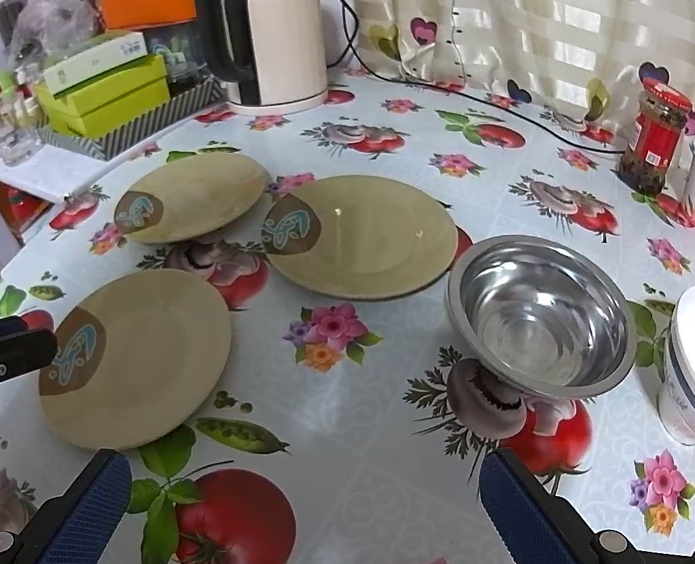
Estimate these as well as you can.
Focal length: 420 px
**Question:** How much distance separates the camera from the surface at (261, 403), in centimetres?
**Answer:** 23.4 cm

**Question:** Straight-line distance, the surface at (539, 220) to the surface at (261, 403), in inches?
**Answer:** 11.4 in

